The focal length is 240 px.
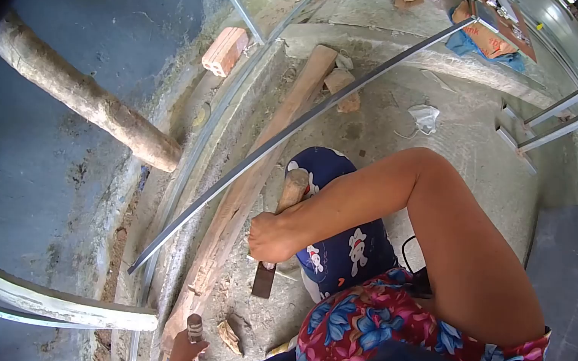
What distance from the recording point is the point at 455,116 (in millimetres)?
699

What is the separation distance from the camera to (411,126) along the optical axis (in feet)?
2.321

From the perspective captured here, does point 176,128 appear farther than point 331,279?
Yes

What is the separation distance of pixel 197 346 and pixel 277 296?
0.307 metres

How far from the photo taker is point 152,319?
488mm

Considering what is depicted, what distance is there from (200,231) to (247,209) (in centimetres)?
18.3

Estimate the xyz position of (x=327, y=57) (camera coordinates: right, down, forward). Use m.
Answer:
(0.113, -0.400, 0.676)

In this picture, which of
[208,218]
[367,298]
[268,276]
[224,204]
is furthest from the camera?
[208,218]

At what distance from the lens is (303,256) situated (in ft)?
1.473

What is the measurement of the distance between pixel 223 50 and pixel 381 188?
61.0 centimetres

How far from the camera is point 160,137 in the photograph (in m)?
0.518

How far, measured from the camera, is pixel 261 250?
0.319 m

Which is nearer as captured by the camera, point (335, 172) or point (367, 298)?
point (367, 298)

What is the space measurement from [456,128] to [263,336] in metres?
0.979

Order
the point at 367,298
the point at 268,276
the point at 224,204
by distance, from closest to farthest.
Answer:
the point at 367,298, the point at 268,276, the point at 224,204

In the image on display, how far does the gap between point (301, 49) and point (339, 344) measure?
0.836 metres

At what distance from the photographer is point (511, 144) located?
647mm

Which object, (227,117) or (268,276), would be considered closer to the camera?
(268,276)

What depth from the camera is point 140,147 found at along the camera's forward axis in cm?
48.6

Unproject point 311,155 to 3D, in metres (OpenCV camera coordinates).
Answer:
(0.032, -0.037, 0.340)

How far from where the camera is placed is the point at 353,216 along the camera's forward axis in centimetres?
27.9

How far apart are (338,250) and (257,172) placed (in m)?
0.353

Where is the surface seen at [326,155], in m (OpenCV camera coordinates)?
(0.054, -0.037, 0.338)
